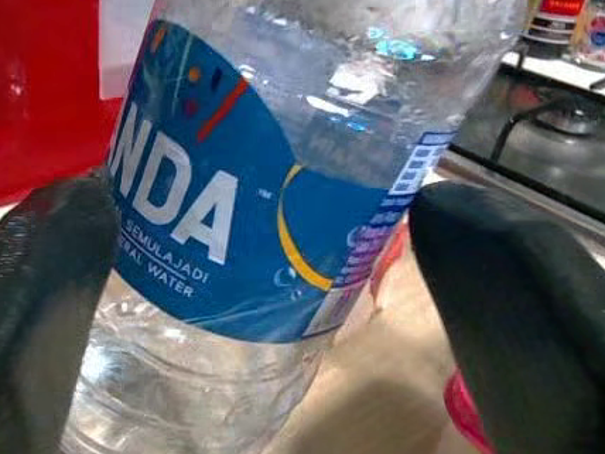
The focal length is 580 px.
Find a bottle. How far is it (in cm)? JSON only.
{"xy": [339, 7], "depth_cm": 8.8}
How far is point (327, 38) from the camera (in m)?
0.088
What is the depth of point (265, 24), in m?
0.089
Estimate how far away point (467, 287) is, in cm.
8.6
